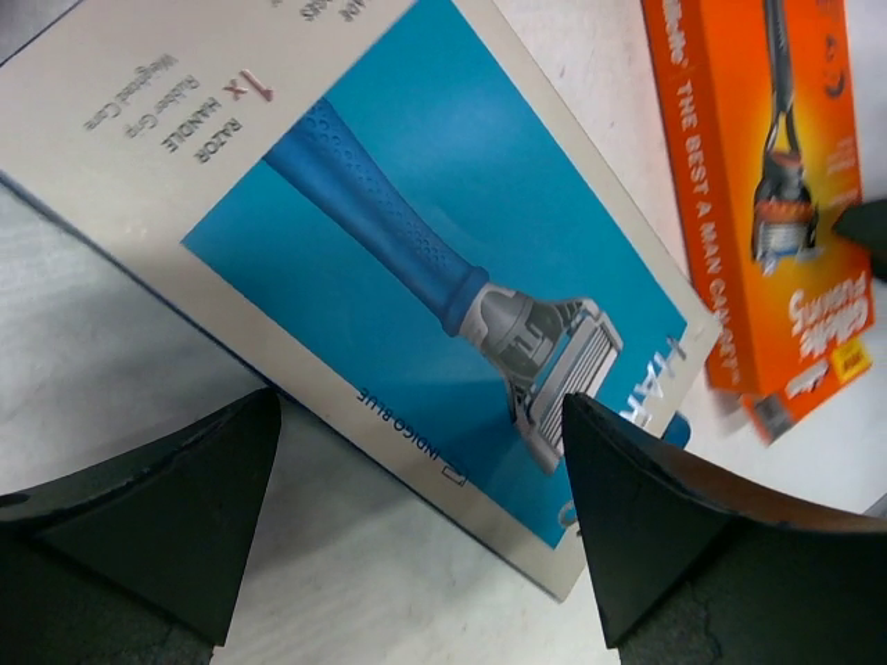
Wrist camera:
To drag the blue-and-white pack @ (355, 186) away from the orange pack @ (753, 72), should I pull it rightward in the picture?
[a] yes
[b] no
b
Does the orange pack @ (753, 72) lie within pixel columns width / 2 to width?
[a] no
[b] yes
b
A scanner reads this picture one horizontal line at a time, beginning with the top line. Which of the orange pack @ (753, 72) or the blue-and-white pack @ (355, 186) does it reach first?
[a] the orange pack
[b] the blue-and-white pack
a
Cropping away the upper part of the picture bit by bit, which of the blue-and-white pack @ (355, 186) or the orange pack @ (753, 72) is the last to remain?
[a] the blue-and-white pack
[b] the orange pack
a
